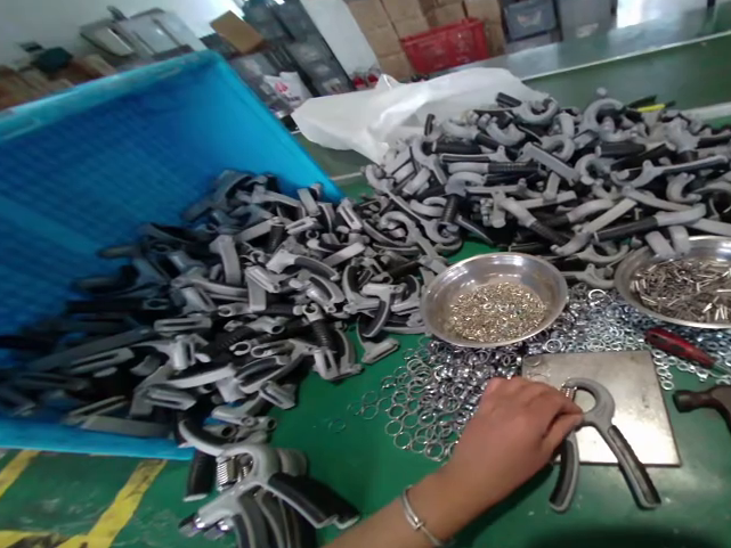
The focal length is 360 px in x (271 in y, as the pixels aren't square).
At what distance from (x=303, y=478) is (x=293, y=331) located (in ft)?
0.862

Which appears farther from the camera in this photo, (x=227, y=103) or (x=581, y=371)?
(x=227, y=103)

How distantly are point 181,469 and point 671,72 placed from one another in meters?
1.649

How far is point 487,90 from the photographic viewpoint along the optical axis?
0.866 m

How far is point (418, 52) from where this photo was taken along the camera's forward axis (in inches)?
111.95

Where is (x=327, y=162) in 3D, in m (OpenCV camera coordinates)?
(-0.099, -0.481, 1.322)

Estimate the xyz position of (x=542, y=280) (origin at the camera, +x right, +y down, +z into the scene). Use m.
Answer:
(0.216, 0.010, 0.408)

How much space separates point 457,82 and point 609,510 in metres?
1.077

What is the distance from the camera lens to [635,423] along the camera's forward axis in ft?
0.881

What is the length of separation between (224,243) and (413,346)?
1.150 feet

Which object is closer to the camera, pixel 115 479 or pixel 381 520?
pixel 381 520

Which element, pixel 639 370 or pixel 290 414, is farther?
pixel 290 414

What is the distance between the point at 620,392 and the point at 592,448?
7.9 centimetres

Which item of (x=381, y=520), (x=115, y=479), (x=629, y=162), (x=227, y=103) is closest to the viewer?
(x=381, y=520)

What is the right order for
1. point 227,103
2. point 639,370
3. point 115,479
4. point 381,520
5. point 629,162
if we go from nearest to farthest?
point 381,520 → point 639,370 → point 629,162 → point 115,479 → point 227,103

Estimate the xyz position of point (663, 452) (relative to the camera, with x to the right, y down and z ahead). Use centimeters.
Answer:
(26.4, 22.5, 24.3)

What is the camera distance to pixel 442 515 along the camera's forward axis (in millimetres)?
236

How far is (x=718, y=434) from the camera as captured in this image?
23.1 cm

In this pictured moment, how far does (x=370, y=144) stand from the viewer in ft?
3.127

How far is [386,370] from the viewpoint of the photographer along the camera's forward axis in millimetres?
499

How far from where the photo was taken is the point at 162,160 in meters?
0.794

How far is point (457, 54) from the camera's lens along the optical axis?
108.45 inches

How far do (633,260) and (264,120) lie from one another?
63.2cm
